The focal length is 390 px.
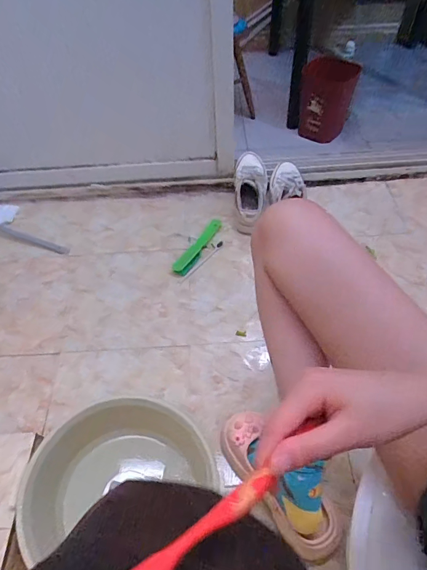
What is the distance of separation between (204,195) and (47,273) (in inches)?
20.26

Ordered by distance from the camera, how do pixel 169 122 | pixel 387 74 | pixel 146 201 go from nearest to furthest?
1. pixel 169 122
2. pixel 146 201
3. pixel 387 74

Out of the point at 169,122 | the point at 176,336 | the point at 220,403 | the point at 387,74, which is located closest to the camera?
the point at 220,403

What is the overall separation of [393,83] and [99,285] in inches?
85.62

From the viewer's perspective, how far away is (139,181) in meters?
1.17

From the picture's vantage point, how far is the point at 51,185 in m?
1.17

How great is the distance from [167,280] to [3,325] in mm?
400

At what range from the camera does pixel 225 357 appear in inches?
33.88

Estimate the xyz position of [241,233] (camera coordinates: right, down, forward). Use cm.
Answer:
(7.7, -14.0, 107.0)

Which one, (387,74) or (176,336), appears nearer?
(176,336)

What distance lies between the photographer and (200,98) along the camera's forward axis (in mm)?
982

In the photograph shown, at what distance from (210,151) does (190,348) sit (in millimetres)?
576

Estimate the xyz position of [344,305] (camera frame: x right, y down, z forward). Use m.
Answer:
(0.171, 0.028, 0.507)

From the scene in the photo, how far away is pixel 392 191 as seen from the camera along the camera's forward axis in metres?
1.14

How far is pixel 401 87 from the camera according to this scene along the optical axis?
7.567 ft

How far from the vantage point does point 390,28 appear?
2131 millimetres

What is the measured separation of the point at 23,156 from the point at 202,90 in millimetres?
549

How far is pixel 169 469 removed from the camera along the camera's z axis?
70.6cm

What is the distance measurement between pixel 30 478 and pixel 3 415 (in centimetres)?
22.1

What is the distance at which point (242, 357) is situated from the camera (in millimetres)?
862

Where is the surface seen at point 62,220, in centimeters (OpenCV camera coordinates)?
(-43.2, -18.2, 111.6)

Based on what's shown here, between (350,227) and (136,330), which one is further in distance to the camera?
(350,227)

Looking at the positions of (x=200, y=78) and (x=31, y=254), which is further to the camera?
(x=31, y=254)
